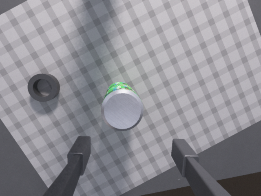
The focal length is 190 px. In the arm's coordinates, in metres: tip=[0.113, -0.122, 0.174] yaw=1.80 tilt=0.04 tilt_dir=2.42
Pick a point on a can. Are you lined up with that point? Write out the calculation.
Can: pixel (121, 107)
Spot straight below the gripper: (125, 117)
Offset right in the image ≈ -0.004 m
Offset up in the image ≈ 0.012 m
Image right, in the arm's axes = (cos(yaw), sin(yaw)) = (cos(1.80), sin(1.80)) = (-0.227, 0.974)
Image up, in the arm's axes = (-sin(yaw), cos(yaw)) = (-0.974, -0.227)
Move = offset right * image right + offset up * image up = -0.004 * (-0.227, 0.974) + 0.012 * (-0.974, -0.227) = (-0.011, -0.007) m
New position = tip + move = (0.113, -0.122) + (-0.011, -0.007) = (0.102, -0.129) m
Length of the move = sqrt((-0.011)^2 + (-0.007)^2) = 0.013 m
Lined up (within 0.02 m)? 0.013 < 0.02, so yes
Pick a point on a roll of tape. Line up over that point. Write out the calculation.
Roll of tape: pixel (35, 91)
Spot straight below the gripper: (125, 117)
Offset right in the image ≈ -0.154 m
Offset up in the image ≈ 0.011 m
Image right, in the arm's axes = (cos(yaw), sin(yaw)) = (cos(1.80), sin(1.80)) = (-0.227, 0.974)
Image up, in the arm's axes = (-sin(yaw), cos(yaw)) = (-0.974, -0.227)
Move = offset right * image right + offset up * image up = -0.154 * (-0.227, 0.974) + 0.011 * (-0.974, -0.227) = (0.024, -0.152) m
New position = tip + move = (0.113, -0.122) + (0.024, -0.152) = (0.137, -0.274) m
Length of the move = sqrt(0.024^2 + (-0.152)^2) = 0.154 m
Already lined up (within 0.02 m)? 0.154 >= 0.02, so no
